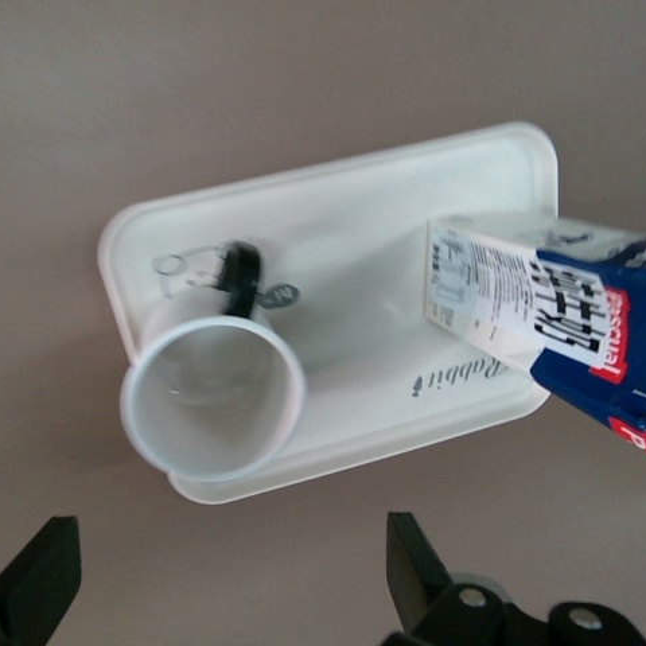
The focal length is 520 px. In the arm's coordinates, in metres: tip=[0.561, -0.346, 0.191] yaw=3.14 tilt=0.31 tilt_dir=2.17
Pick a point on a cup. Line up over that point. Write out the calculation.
Cup: at (216, 384)
Where the gripper would land: (200, 326)
Error right in the image ~ 0.008 m
Error up in the image ~ -0.042 m
Image right, in the arm's axes = (cos(yaw), sin(yaw)) = (cos(3.14), sin(3.14)) = (-1.000, 0.002)
Image up, in the arm's axes = (-sin(yaw), cos(yaw)) = (-0.002, -1.000)
Move = error right * image right + error up * image up = 0.008 * (-1.000, 0.002) + (-0.042) * (-0.002, -1.000) = (-0.008, 0.042) m
New position = tip + move = (0.561, -0.346) + (-0.008, 0.042) = (0.553, -0.304) m
Length of the move = sqrt((-0.008)**2 + 0.042**2) = 0.043 m
Already lined up (within 0.02 m)? 0.043 >= 0.02, so no
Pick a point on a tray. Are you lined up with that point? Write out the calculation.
Tray: at (338, 228)
Where the gripper would land: (200, 326)
Error right in the image ~ 0.095 m
Error up in the image ~ 0.060 m
Image right, in the arm's axes = (cos(yaw), sin(yaw)) = (cos(3.14), sin(3.14)) = (-1.000, 0.002)
Image up, in the arm's axes = (-sin(yaw), cos(yaw)) = (-0.002, -1.000)
Move = error right * image right + error up * image up = 0.095 * (-1.000, 0.002) + 0.060 * (-0.002, -1.000) = (-0.095, -0.060) m
New position = tip + move = (0.561, -0.346) + (-0.095, -0.060) = (0.466, -0.406) m
Length of the move = sqrt((-0.095)**2 + (-0.060)**2) = 0.112 m
Lined up (within 0.02 m)? 0.112 >= 0.02, so no
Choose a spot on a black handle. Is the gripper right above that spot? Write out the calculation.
Black handle: at (242, 263)
Where the gripper would land: (200, 326)
Error right in the image ~ 0.024 m
Error up in the image ~ 0.052 m
Image right, in the arm's axes = (cos(yaw), sin(yaw)) = (cos(3.14), sin(3.14)) = (-1.000, 0.002)
Image up, in the arm's axes = (-sin(yaw), cos(yaw)) = (-0.002, -1.000)
Move = error right * image right + error up * image up = 0.024 * (-1.000, 0.002) + 0.052 * (-0.002, -1.000) = (-0.024, -0.052) m
New position = tip + move = (0.561, -0.346) + (-0.024, -0.052) = (0.537, -0.398) m
Length of the move = sqrt((-0.024)**2 + (-0.052)**2) = 0.057 m
Lined up (within 0.02 m)? 0.057 >= 0.02, so no
